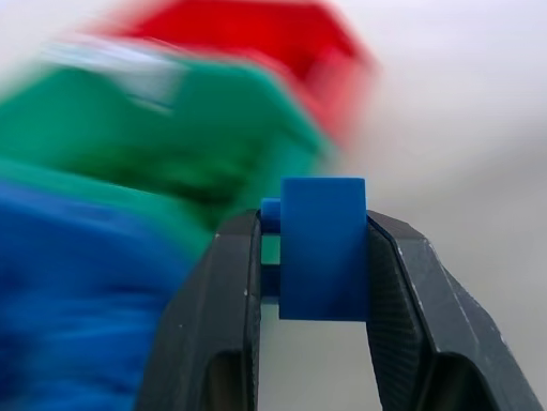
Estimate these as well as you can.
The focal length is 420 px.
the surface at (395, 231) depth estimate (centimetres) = 8.0
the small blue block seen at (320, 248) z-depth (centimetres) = 8.7
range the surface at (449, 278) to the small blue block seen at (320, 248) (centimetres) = 2.7
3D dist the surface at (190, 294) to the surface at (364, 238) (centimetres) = 3.8
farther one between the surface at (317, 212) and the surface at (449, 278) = surface at (317, 212)
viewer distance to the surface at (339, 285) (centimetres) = 8.5
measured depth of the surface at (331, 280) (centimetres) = 8.5
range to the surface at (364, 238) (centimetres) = 8.5
